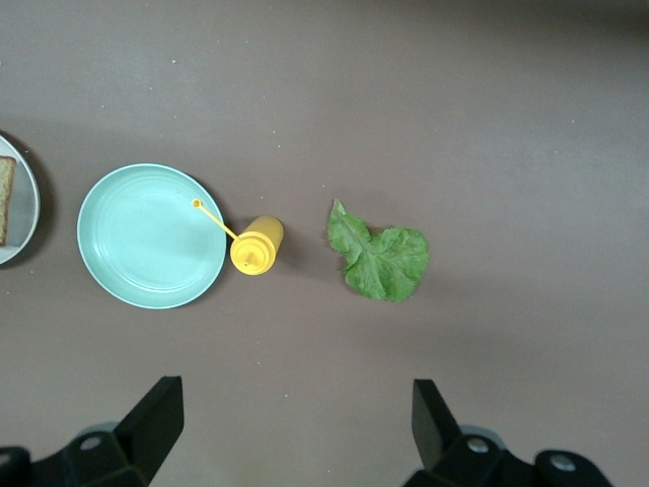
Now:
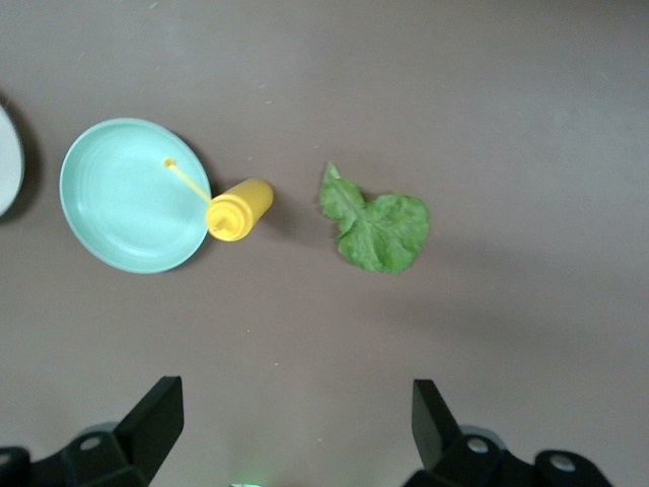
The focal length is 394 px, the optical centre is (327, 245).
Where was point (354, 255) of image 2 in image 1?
[361, 285]
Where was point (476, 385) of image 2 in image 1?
[477, 405]
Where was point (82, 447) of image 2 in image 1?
on the gripper
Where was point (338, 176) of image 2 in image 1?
[344, 212]
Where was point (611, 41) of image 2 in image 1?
[576, 92]
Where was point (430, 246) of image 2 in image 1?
[430, 274]
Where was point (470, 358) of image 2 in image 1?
[471, 379]
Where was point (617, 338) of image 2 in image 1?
[602, 353]
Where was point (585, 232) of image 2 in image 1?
[567, 257]
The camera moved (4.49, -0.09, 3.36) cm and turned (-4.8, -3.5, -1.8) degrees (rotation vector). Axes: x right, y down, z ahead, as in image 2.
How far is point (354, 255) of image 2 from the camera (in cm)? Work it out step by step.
Same point in image 1: (361, 285)
Lens distortion: small
With the camera's turn undone = (361, 285) rotated by (4.8, 3.5, 1.8) degrees = (384, 253)
Shift in x = 384 - 354 = 30 px
Pixels from centre = 384 - 327 = 57 px
Depth = (focal length × move right - pixels from centre × move ahead) / shift = (394 × 4.49 - 57 × 3.36) / 30 = (1769.06 - 191.52) / 30 = 1577.54 / 30 = 52.6 cm
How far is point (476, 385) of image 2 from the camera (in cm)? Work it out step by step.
Same point in image 1: (477, 405)
Lens distortion: small
With the camera's turn undone = (477, 405) rotated by (4.8, 3.5, 1.8) degrees = (496, 376)
Shift in x = 496 - 476 = 20 px
Pixels from centre = 496 - 327 = 169 px
Depth = (focal length × move right - pixels from centre × move ahead) / shift = (394 × 4.49 - 169 × 3.36) / 20 = (1769.06 - 567.84) / 20 = 1201.22 / 20 = 60.1 cm
